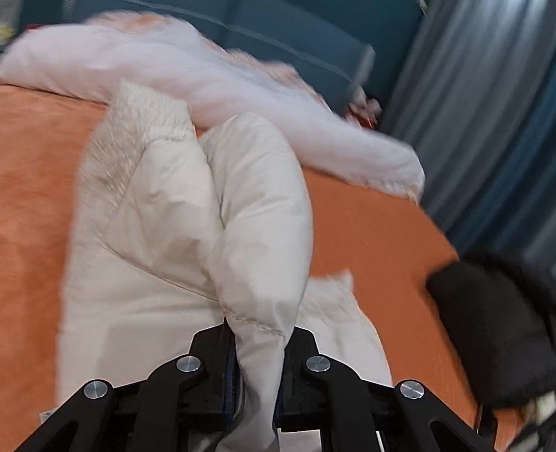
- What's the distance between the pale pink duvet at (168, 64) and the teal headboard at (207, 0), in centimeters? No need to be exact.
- They're about 97cm apart.
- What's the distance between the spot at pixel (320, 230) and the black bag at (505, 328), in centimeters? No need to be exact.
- They're about 47cm apart.
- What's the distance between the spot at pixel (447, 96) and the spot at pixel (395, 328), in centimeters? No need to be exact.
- They're about 172cm apart.
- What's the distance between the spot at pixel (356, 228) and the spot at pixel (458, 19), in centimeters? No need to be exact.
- They're about 194cm apart.
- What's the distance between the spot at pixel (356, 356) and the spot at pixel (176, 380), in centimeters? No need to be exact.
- They're about 32cm apart.
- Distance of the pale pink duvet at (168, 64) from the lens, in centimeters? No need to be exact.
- 74cm or so.
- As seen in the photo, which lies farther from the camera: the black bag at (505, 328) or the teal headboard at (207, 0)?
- The teal headboard is further.
